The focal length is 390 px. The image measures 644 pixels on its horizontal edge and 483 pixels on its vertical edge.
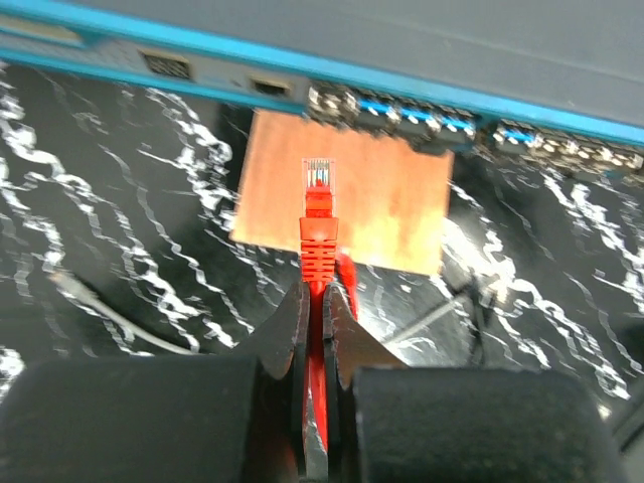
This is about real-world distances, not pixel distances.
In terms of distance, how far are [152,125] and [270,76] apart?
33.4 cm

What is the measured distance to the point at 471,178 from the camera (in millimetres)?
457

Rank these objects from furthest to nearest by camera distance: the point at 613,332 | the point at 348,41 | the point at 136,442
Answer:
the point at 613,332, the point at 348,41, the point at 136,442

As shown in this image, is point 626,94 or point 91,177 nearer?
point 626,94

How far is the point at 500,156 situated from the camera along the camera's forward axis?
0.484 ft

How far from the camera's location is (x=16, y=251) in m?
0.381

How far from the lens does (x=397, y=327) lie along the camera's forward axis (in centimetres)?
42.2

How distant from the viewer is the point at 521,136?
5.38 inches

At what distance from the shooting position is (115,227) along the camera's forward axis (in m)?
0.396

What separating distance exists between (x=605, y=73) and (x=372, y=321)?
321mm

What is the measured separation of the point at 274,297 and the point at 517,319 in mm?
275

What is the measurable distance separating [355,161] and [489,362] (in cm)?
26.6

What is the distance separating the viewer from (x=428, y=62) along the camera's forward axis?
124mm

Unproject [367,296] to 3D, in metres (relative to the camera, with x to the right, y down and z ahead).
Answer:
(0.047, 0.055, 0.422)

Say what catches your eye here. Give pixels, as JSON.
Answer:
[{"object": "plug", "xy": [319, 176]}]

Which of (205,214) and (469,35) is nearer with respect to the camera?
(469,35)

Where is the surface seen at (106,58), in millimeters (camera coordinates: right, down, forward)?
(-75, -64, 134)

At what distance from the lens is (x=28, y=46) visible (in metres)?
0.131
